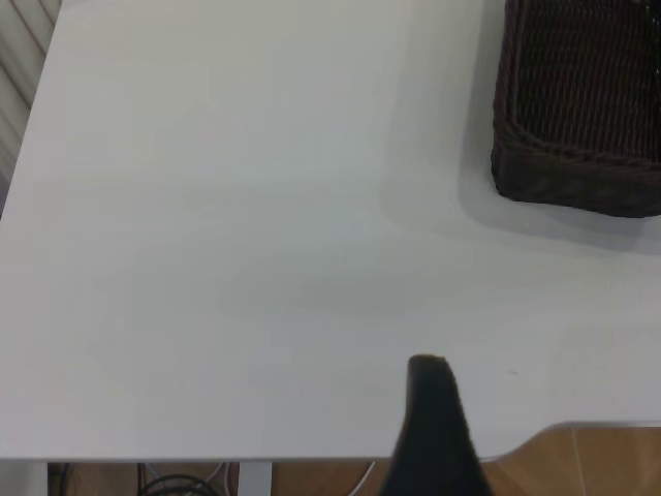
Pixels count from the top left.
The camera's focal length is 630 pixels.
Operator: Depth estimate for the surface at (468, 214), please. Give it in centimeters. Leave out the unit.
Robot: 53.3
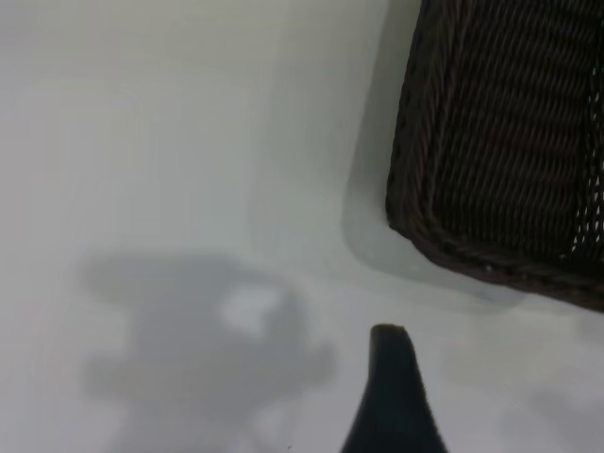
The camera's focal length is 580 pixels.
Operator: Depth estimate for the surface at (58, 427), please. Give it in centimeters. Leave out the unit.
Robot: 36.1
